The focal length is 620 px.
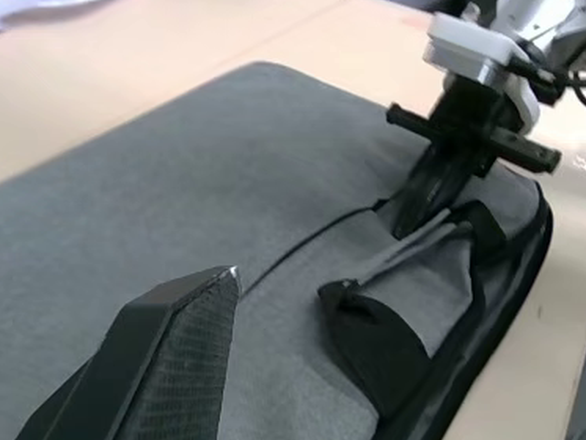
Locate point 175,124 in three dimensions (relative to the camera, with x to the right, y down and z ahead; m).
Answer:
(-0.085, -0.070, 0.471)

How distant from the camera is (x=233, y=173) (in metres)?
0.419

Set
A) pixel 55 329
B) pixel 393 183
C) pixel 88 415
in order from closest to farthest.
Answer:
pixel 88 415, pixel 55 329, pixel 393 183

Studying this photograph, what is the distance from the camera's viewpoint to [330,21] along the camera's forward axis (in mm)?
741

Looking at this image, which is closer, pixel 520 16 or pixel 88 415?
pixel 88 415

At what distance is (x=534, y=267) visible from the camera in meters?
0.377

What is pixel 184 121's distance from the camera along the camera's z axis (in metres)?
0.474

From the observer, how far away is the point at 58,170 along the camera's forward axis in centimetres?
41.3

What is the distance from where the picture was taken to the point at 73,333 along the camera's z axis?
296 mm

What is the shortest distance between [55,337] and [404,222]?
0.201m

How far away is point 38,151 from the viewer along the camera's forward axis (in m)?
0.470

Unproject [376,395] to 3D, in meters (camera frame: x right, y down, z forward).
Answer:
(0.040, 0.083, 0.288)

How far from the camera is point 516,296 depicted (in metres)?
0.356

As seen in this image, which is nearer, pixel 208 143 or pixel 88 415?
pixel 88 415

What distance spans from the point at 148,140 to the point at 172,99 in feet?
0.342

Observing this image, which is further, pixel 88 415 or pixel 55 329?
pixel 55 329

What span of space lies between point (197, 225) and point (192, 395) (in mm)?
292

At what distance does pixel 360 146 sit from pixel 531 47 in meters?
0.147

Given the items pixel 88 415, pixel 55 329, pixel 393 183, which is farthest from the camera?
pixel 393 183

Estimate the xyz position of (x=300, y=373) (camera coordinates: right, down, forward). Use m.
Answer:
(0.004, 0.073, 0.295)

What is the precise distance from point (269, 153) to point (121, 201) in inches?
4.35

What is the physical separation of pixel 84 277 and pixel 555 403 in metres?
0.248

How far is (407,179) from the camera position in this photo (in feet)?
1.287
